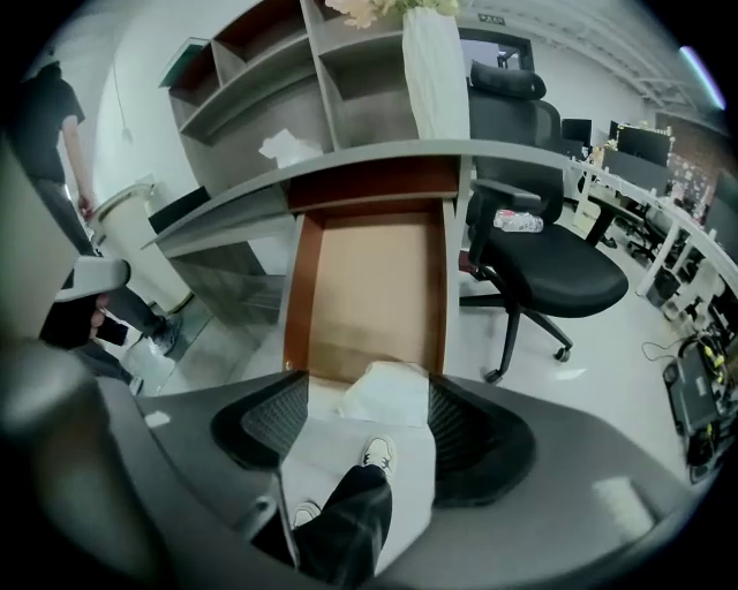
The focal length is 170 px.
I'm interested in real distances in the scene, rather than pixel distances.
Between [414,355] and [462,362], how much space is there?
1.957ft

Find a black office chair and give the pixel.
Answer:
[554, 266]

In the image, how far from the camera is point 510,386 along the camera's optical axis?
502 millimetres

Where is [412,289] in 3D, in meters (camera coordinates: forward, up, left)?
(0.220, -0.001, -0.058)

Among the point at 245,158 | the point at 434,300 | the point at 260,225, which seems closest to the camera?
the point at 434,300

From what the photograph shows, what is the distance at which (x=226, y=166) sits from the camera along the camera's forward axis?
529 millimetres

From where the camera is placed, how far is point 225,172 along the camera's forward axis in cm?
54.8

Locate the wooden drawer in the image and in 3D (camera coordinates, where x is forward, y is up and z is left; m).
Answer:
[369, 288], at (0.236, 0.001, -0.004)

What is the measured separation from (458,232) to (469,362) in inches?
26.71

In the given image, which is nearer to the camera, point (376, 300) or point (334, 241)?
point (376, 300)

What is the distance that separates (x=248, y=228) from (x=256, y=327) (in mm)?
770

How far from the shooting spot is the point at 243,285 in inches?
29.29

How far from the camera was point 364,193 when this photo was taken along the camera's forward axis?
17.7 centimetres

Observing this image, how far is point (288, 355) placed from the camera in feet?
0.655

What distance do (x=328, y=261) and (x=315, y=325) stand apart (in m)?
0.098

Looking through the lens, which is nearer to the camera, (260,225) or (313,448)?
(260,225)

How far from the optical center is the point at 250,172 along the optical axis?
21.32 inches

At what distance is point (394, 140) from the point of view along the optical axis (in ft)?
1.340

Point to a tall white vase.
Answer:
[436,81]

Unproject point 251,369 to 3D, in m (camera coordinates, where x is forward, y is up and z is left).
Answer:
(0.762, -0.413, 0.591)
